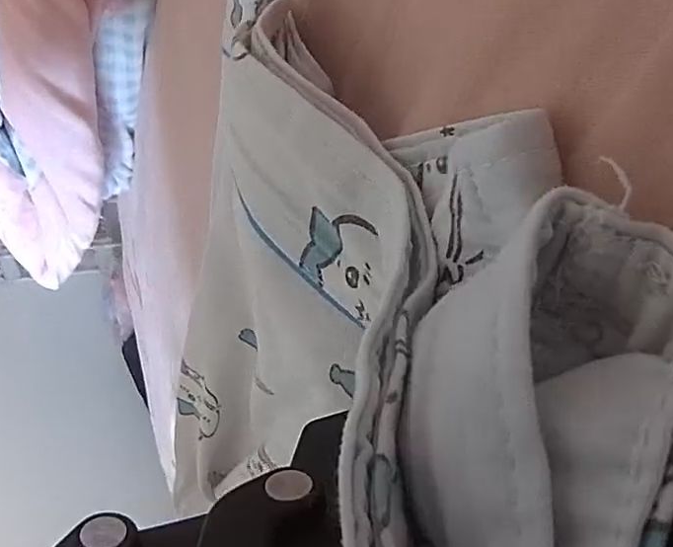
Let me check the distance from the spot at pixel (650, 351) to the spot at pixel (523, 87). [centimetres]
4.8 centimetres
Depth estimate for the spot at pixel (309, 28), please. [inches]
7.2 inches
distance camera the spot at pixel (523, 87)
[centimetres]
9.3 centimetres
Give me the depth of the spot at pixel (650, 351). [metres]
0.073 metres
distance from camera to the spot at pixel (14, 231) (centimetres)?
81.7 centimetres
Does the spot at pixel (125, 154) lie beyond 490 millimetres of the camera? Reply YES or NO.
YES
